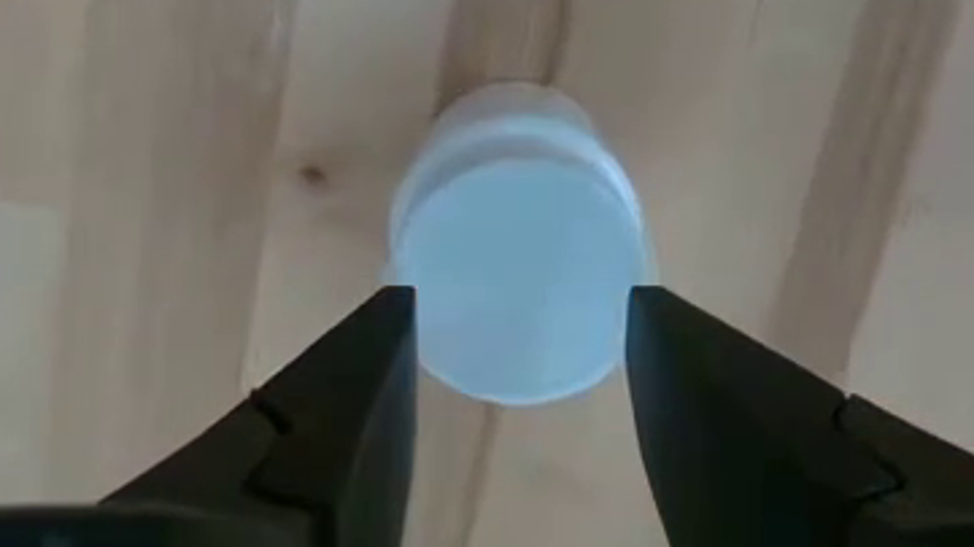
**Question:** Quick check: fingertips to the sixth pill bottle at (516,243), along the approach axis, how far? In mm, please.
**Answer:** 10 millimetres

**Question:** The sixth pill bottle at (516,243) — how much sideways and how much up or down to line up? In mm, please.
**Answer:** Left: 2 millimetres and up: 8 millimetres

